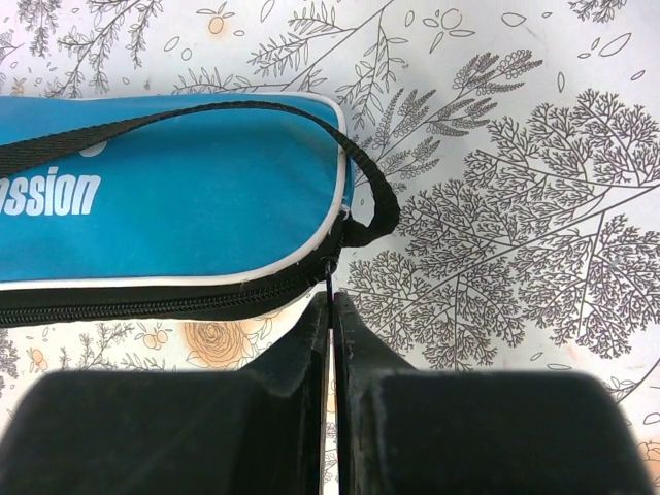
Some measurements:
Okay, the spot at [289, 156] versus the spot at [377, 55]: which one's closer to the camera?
The spot at [289, 156]

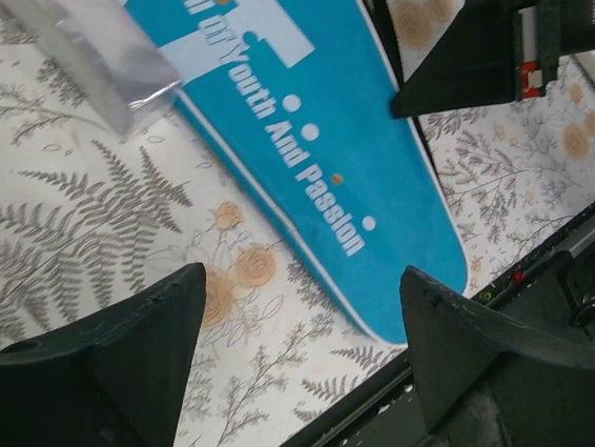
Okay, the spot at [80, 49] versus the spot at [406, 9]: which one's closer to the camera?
The spot at [80, 49]

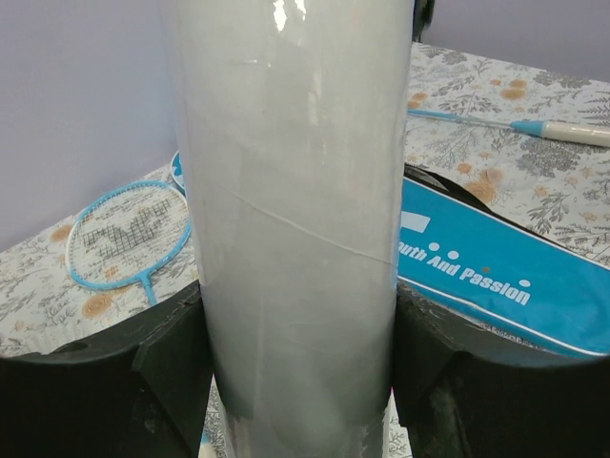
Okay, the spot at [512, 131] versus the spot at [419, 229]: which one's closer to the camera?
The spot at [419, 229]

